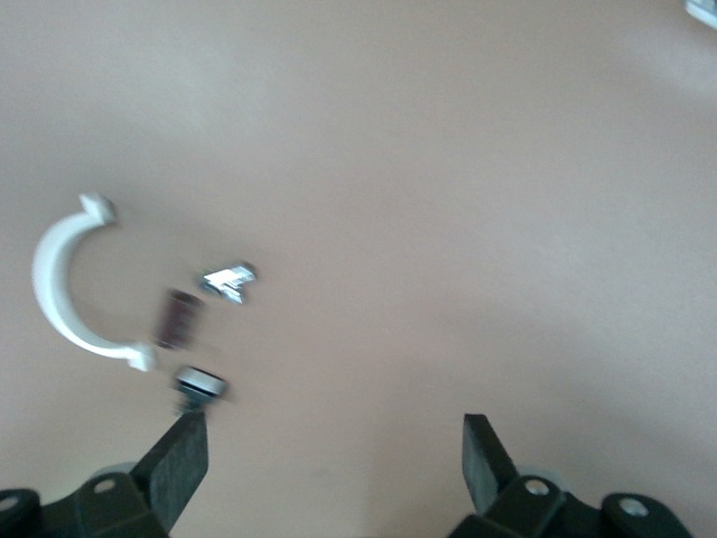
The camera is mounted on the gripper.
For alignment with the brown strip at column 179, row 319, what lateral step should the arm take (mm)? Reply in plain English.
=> Lining my fingers up with the brown strip at column 179, row 319 takes a sideways move of 193 millimetres to the left.
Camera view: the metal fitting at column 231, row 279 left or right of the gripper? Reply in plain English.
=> With respect to the fingers, the metal fitting at column 231, row 279 is located on the left.
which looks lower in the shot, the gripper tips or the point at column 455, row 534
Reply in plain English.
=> In the shot, the point at column 455, row 534 appears lower than the gripper tips.
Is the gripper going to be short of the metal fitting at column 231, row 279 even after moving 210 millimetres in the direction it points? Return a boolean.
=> True
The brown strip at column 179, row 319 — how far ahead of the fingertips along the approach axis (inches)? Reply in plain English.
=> The brown strip at column 179, row 319 lies ahead of the gripper tips, along the gripper axis, by 12.4 inches.
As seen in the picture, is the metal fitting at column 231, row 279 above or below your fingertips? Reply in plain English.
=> The metal fitting at column 231, row 279 appears above the fingertips in the picture.
